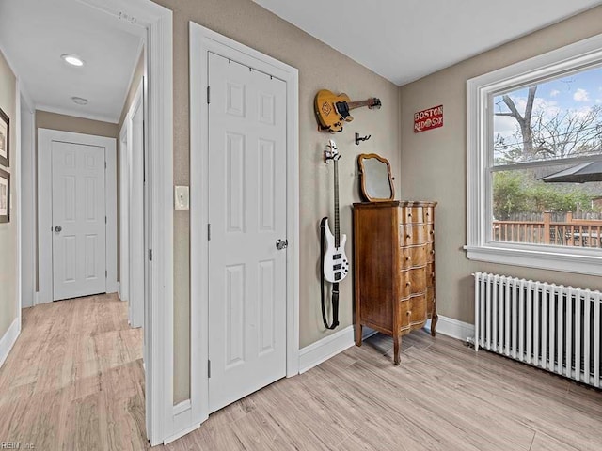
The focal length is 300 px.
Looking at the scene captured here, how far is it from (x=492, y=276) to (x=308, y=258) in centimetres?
145

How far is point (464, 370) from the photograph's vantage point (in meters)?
2.11

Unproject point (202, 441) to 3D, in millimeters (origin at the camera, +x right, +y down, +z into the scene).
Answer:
(-490, 1076, 1473)

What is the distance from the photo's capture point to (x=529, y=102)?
2.30 m

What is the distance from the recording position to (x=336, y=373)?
6.88 ft

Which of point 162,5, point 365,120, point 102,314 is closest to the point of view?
point 162,5

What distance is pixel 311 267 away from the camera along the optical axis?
2.21 meters

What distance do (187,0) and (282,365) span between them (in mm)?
2224

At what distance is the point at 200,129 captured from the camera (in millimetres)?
1576

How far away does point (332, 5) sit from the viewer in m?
1.85

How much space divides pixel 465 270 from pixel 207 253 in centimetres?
219

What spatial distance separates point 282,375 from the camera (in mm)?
2006

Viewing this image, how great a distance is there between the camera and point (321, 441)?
1.47 meters

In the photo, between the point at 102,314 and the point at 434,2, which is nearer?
the point at 434,2

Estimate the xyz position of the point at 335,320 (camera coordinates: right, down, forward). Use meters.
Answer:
(0.27, 0.74, 2.29)

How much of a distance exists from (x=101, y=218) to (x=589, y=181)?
519cm

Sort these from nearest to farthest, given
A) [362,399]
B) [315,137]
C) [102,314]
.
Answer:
[362,399] → [315,137] → [102,314]

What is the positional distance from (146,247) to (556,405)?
2495 millimetres

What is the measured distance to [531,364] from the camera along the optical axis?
2.13 meters

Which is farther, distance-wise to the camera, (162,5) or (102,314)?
(102,314)

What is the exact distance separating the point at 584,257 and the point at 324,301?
1.76 meters

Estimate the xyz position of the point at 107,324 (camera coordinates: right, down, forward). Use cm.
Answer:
(-198, 102, 303)

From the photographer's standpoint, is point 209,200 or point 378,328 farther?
point 378,328
